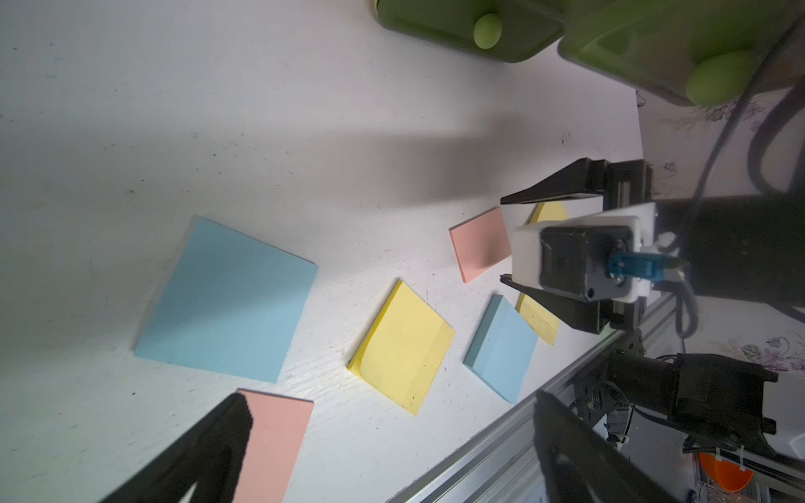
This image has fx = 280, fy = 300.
Which vertical edge of the frame is the closest one to the blue note at (227, 311), left or right?
Left.
Does the blue note at (227, 311) fail to be nearer the lens than the pink sticky note at (479, 236)?
No.
Sweeping a vertical line from the image's left edge toward its right, would it reach the blue note at (227, 311) before the pink sticky note at (479, 236)?
Yes.
Suppose a lens blur is added that grows stronger with distance from the camera. Which of the blue note at (227, 311) or the pink sticky note at (479, 236) would be less blurred?
The blue note.
